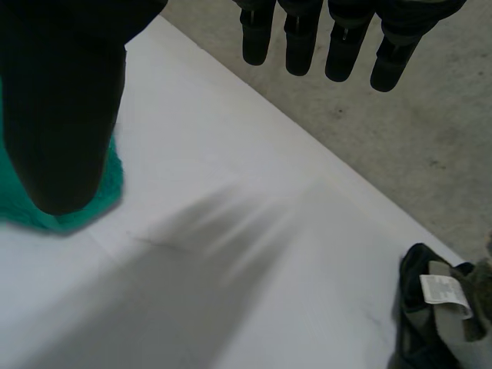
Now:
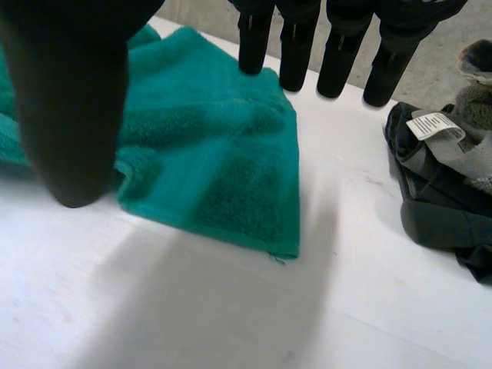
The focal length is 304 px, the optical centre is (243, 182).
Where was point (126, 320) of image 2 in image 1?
out of view
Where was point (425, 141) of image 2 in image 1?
[431, 305]
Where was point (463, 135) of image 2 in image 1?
[470, 315]
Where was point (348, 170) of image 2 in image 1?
[352, 297]
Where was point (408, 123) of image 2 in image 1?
[421, 277]
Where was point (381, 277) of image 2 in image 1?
out of view
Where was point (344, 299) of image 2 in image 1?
out of view
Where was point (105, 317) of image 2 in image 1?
out of view
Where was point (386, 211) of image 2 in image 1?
[374, 358]
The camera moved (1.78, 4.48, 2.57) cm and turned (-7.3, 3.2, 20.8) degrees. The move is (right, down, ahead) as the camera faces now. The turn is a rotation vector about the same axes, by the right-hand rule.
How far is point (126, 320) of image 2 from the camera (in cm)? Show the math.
Same point in image 1: out of view, so can't triangulate
Estimated depth ≈ 12.7 cm
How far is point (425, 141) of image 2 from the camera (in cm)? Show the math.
Same point in image 1: (431, 305)
Lens distortion: small
With the camera's turn undone = (431, 305) rotated by (7.3, -3.2, -20.8) degrees = (426, 193)
Disparity in y = 193 - 141 = 52 px
Pixels from centre = 193 - 182 = 11 px
Depth = (focal length · move down - pixels from centre · move ahead) / disparity = (304 · 4.48 - 11 · 2.57) / 52 = (1361.92 - 28.27) / 52 = 1333.65 / 52 = 25.6 cm
